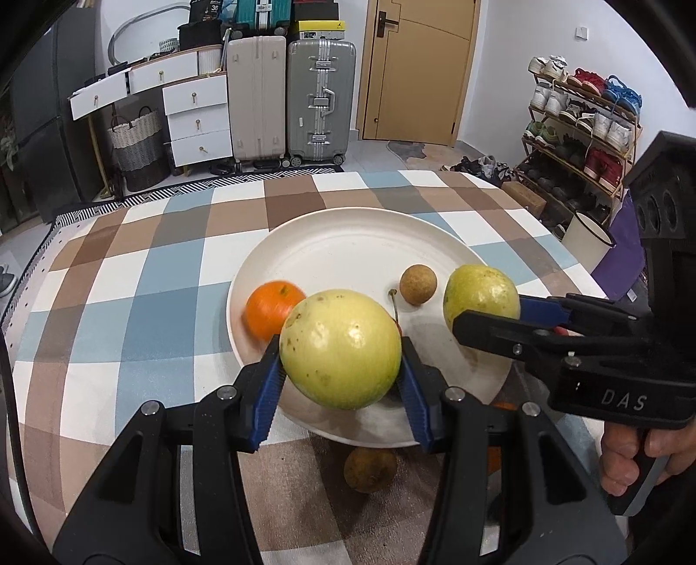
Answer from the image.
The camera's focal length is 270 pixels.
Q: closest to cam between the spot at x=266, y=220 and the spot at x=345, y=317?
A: the spot at x=345, y=317
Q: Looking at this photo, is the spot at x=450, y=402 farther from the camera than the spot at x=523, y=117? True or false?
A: false
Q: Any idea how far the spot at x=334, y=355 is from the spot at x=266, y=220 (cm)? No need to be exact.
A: around 27 centimetres
